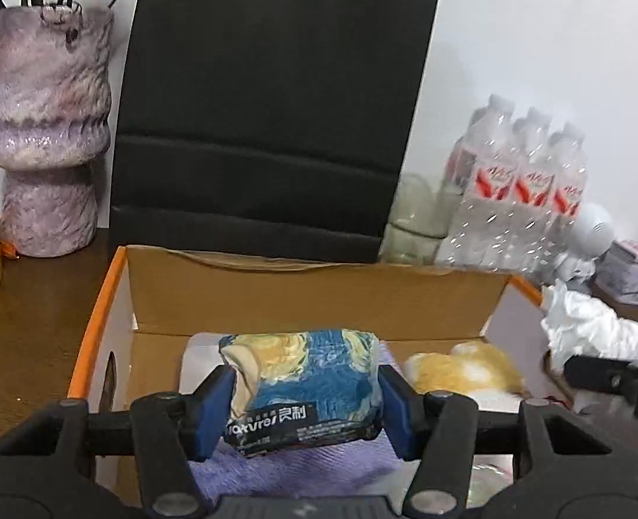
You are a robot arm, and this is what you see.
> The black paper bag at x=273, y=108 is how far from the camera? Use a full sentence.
Relative to the camera, the black paper bag at x=273, y=108 sits at a depth of 35.1 centimetres.
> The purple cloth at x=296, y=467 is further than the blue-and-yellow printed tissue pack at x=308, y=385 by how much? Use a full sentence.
Along the optical axis, the purple cloth at x=296, y=467 is offset behind the blue-and-yellow printed tissue pack at x=308, y=385 by 5.2 centimetres.
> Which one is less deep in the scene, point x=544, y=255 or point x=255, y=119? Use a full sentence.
Point x=544, y=255 and point x=255, y=119 differ in depth, and the closer of them is point x=255, y=119.
